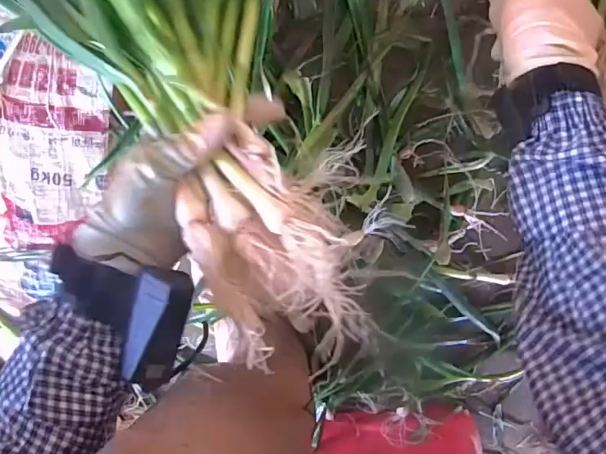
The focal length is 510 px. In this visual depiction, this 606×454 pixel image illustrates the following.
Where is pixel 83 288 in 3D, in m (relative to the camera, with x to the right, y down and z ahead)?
(-0.136, 0.039, 0.288)

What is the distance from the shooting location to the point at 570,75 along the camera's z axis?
282mm

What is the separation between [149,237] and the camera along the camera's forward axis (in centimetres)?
28.4

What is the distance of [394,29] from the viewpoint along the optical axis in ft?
1.334

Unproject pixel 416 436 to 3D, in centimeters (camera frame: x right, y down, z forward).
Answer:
(11.9, 24.0, 52.6)

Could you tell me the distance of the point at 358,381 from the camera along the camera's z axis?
487 mm

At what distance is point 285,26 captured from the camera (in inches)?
16.76

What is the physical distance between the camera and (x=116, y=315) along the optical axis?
29.2 cm

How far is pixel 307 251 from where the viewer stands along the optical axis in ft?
0.863

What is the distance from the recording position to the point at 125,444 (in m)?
0.237

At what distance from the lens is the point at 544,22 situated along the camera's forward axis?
294 millimetres
